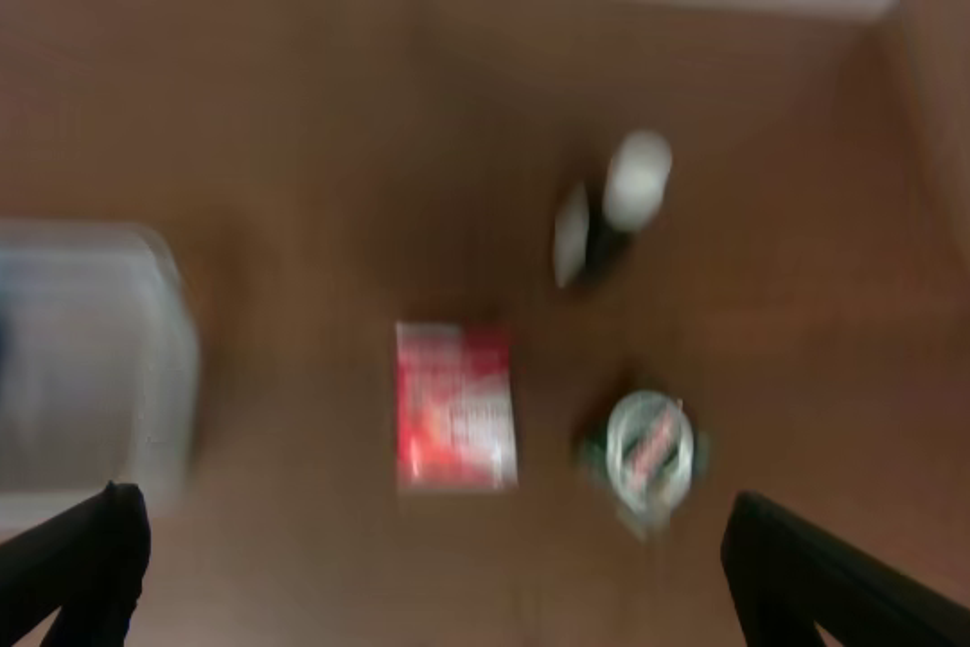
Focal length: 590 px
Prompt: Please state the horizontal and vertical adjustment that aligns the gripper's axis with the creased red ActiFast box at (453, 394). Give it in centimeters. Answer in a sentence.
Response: It's 0.9 cm right and 11.0 cm down in the gripper's frame.

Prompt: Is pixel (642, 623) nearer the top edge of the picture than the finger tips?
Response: No.

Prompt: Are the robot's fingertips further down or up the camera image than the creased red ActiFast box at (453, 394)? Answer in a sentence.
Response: The robot's fingertips are further down in the camera image.

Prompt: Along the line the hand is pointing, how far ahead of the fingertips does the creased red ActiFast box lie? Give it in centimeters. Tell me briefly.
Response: 22.1 cm forward.

